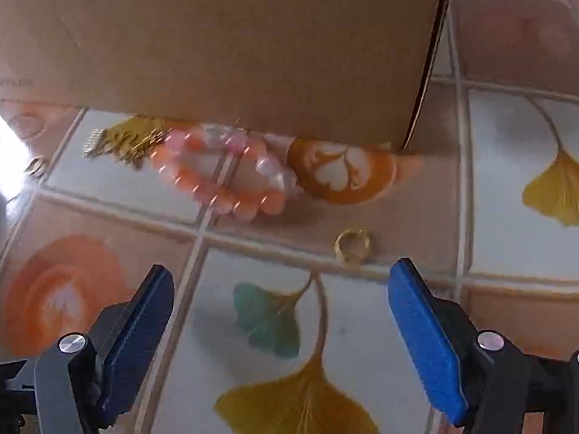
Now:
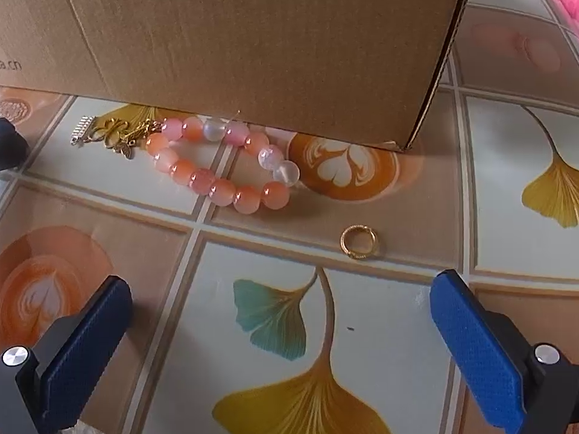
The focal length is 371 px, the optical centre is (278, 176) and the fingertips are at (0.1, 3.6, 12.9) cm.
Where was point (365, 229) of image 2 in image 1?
[359, 232]
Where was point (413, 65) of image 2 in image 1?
[398, 68]
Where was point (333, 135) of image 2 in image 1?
[330, 138]
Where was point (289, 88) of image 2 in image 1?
[282, 95]
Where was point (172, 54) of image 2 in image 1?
[167, 68]
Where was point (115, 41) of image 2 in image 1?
[113, 59]
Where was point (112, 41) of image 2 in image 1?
[110, 58]
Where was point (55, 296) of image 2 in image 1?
[75, 302]
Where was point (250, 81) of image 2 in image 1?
[244, 90]
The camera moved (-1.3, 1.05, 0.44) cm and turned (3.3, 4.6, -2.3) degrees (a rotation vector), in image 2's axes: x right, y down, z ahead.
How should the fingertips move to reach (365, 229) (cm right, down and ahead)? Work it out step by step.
Same point in image 1: (359, 232)
Lens distortion: small
With the camera's turn undone = (359, 232) rotated by (-3.3, -4.6, 2.3) degrees = (326, 256)
Parallax in x = 326 - 365 = -39 px
Pixels from centre = 326 - 278 = 48 px
Depth = (focal length × move right - pixels from centre × move ahead) / parallax = (371 × (-1.3) - 48 × 0.44) / (-39) = (-482.3 - 21.12) / (-39) = -503.42 / (-39) = 12.9 cm
Right of the camera = (x - centre x) × depth / focal length = (365 - 278) × 12.9 / 371 = 3.0 cm
Down from the camera = (y - centre y) × depth / focal length = (229 - 176) × 12.9 / 371 = 1.8 cm
Offset = (right, down, depth) - fingertips = (3.0, 1.8, 12.9) - (0.1, 3.6, 12.9) = (2.9, -1.8, 0.0) cm
Between the fingers? maybe
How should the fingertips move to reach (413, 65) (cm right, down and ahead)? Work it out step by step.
Same point in image 1: (398, 68)
Lens distortion: significant, but it mostly cancels in the depth
With the camera's turn undone = (398, 68) rotated by (-3.3, -4.6, 2.3) degrees = (368, 97)
Parallax in x = 368 - 413 = -45 px
Pixels from centre = 368 - 278 = 90 px
Depth = (focal length × move right - pixels from centre × move ahead) / parallax = (371 × (-1.3) - 90 × 0.44) / (-45) = (-482.3 - 39.6) / (-45) = -521.9 / (-45) = 11.6 cm
Right of the camera ≈ 4.6 cm
Down from the camera ≈ -3.8 cm
Offset = (right, down, depth) - fingertips = (4.6, -3.8, 11.6) - (0.1, 3.6, 12.9) = (4.5, -7.4, -1.3) cm
Between the fingers? no
